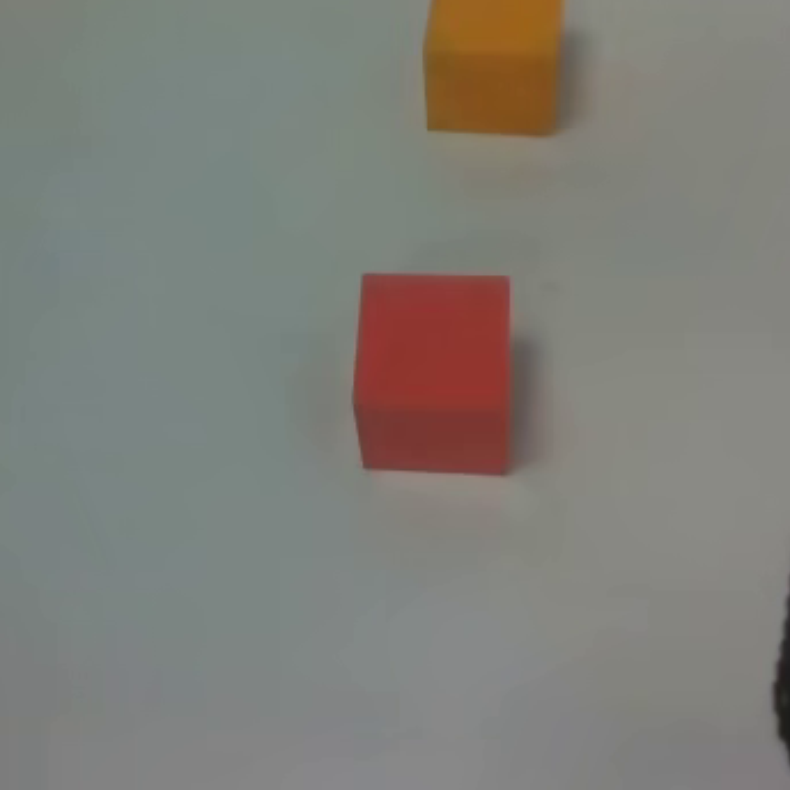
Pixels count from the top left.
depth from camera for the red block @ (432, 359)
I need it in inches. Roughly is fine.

14

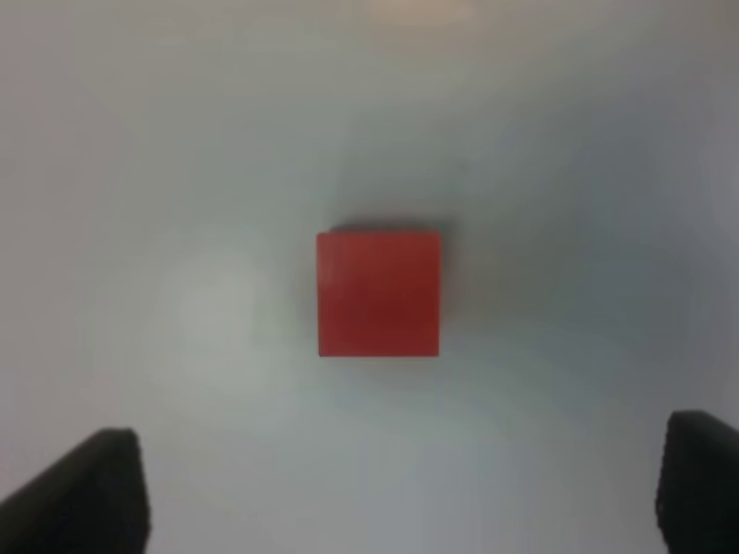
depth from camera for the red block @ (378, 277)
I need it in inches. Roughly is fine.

9

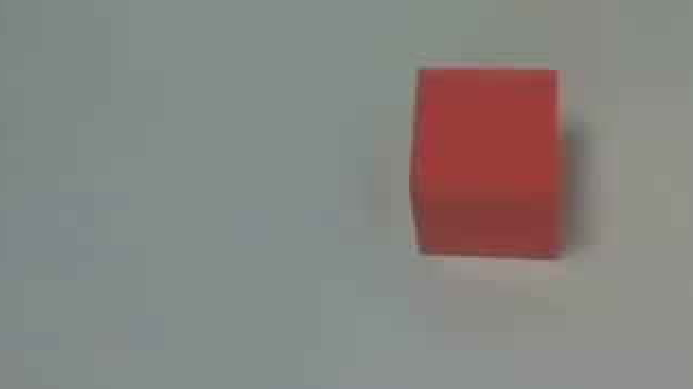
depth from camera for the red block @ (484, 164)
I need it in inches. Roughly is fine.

14

